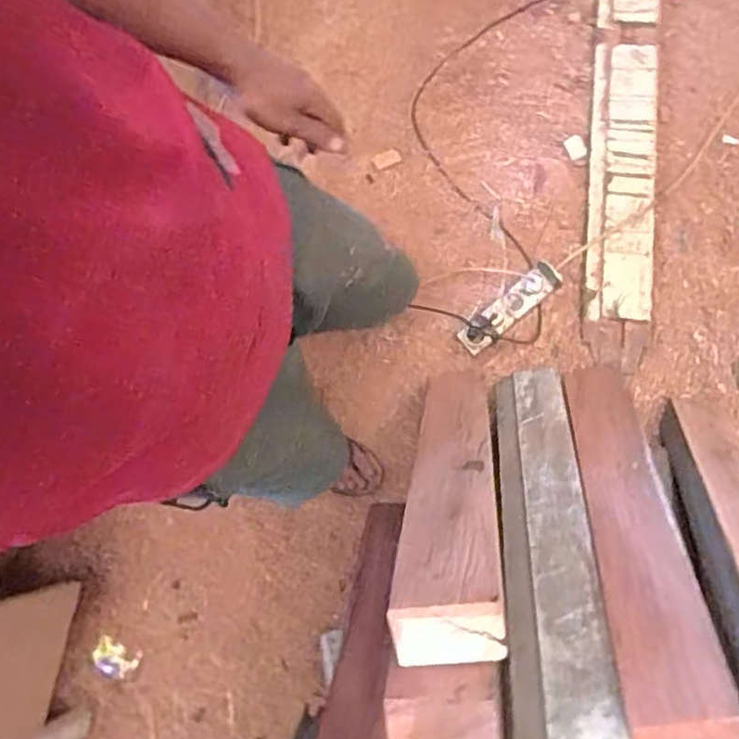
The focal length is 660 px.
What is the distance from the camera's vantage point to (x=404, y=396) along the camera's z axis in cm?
144.7

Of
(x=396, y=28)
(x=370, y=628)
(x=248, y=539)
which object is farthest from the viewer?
(x=396, y=28)

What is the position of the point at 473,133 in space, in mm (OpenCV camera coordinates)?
(251, -560, 1556)

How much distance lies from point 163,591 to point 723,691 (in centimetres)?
114.9

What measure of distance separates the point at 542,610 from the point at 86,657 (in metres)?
1.029

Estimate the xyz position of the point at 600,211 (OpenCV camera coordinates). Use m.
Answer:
(0.520, -0.353, 1.440)

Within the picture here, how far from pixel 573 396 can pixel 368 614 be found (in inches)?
23.36

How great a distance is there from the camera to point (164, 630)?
1.457 m

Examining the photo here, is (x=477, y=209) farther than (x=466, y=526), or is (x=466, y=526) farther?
(x=477, y=209)

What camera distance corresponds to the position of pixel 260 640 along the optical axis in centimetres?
139.4

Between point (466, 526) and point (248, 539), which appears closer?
point (466, 526)

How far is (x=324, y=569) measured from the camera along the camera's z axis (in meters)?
1.380

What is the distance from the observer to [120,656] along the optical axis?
1440 mm

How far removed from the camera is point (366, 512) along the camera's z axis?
4.611ft

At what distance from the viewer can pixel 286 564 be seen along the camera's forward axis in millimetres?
1408

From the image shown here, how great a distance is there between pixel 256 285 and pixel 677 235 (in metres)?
1.261

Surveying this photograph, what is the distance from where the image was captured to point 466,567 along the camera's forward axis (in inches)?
27.77

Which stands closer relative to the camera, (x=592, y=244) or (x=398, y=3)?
(x=592, y=244)

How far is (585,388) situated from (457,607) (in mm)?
743

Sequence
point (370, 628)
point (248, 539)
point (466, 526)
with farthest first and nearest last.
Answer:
point (248, 539) → point (370, 628) → point (466, 526)

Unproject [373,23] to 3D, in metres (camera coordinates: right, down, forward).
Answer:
(0.015, -0.899, 1.723)

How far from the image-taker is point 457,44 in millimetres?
1605

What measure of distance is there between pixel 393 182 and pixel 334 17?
0.527m
